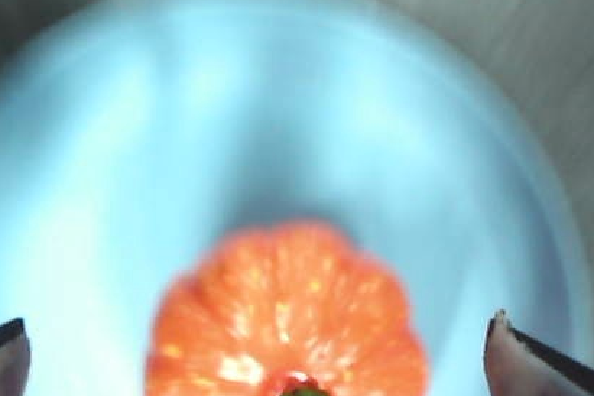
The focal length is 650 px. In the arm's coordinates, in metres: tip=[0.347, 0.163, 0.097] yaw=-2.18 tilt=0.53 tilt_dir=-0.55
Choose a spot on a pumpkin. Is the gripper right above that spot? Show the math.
Pumpkin: pixel (285, 364)
Spot straight below the gripper: (262, 332)
Gap right in the image ~ 0.007 m
Gap up in the image ~ -0.008 m
Image right, in the arm's axes = (cos(yaw), sin(yaw)) = (cos(-2.18), sin(-2.18)) = (-0.572, -0.820)
Image up, in the arm's axes = (-sin(yaw), cos(yaw)) = (0.820, -0.572)
Move = gap right * image right + gap up * image up = 0.007 * (-0.572, -0.820) + (-0.008) * (0.820, -0.572) = (-0.011, -0.001) m
New position = tip + move = (0.347, 0.163) + (-0.011, -0.001) = (0.336, 0.162) m
Distance to move = sqrt((-0.011)**2 + (-0.001)**2) = 0.011 m
Lined up (within 0.02 m)? 0.011 < 0.02, so yes
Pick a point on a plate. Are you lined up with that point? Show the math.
Plate: pixel (77, 155)
Spot straight below the gripper: (262, 332)
Gap right in the image ~ -0.062 m
Gap up in the image ~ 0.056 m
Image right, in the arm's axes = (cos(yaw), sin(yaw)) = (cos(-2.18), sin(-2.18)) = (-0.572, -0.820)
Image up, in the arm's axes = (-sin(yaw), cos(yaw)) = (0.820, -0.572)
Move = gap right * image right + gap up * image up = -0.062 * (-0.572, -0.820) + 0.056 * (0.820, -0.572) = (0.081, 0.019) m
New position = tip + move = (0.347, 0.163) + (0.081, 0.019) = (0.428, 0.182) m
Distance to move = sqrt(0.081**2 + 0.019**2) = 0.083 m
Lined up (within 0.02 m)? 0.083 >= 0.02, so no
